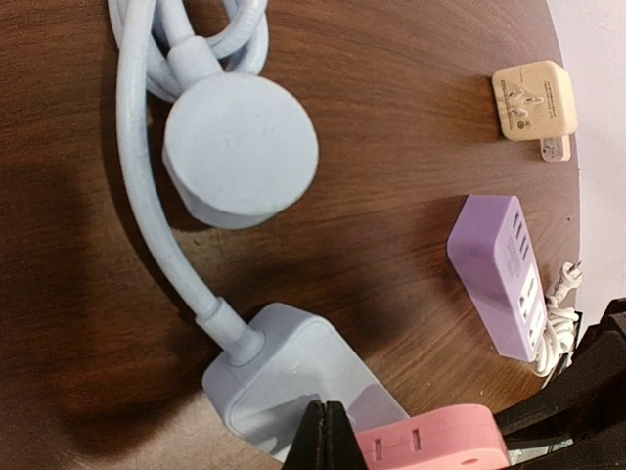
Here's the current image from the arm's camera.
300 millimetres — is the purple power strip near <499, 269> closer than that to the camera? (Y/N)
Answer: Y
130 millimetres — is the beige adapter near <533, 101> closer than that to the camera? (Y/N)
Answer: N
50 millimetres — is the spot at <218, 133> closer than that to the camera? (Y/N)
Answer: N
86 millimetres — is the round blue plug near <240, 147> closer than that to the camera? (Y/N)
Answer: Y
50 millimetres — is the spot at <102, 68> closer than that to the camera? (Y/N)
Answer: N
